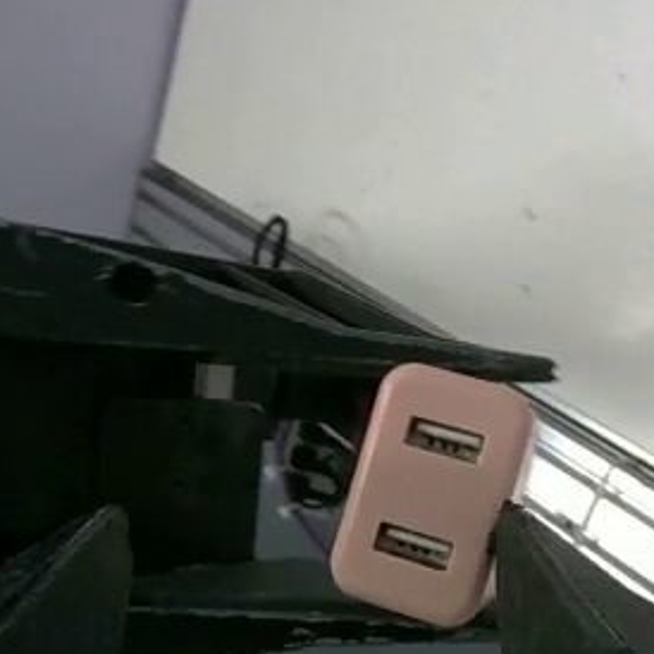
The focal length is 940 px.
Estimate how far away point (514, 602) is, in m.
0.128
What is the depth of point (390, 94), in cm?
58.7
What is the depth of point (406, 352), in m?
0.177
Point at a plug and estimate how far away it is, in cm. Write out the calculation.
Location: (447, 442)
Edges: (396, 612), (469, 378)
Size in pixels = √((469 − 396)² + (612 − 378)²) = 245 px
Actual size ≈ 3.9 cm
Distance from the camera = focal length × actual size / size in pixels = 940 × 3.9 / 245 = 15.0 cm
